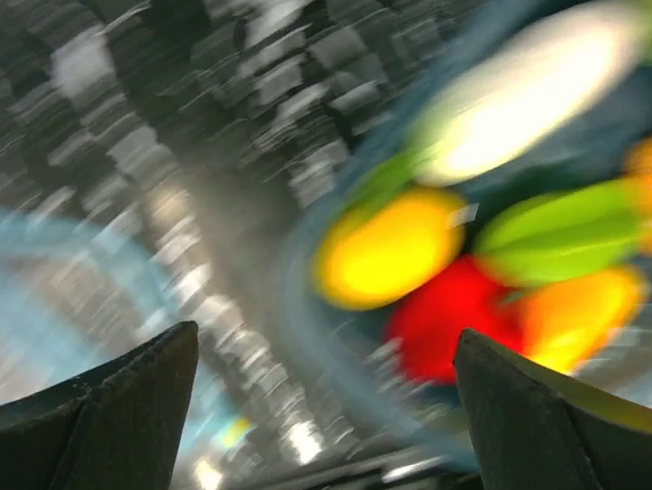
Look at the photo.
Q1. The food near 389,248 — real length?
A1. about 4 inches

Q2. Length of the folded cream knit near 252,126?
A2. not in the image

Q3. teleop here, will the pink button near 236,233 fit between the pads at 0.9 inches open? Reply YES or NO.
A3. no pink button visible

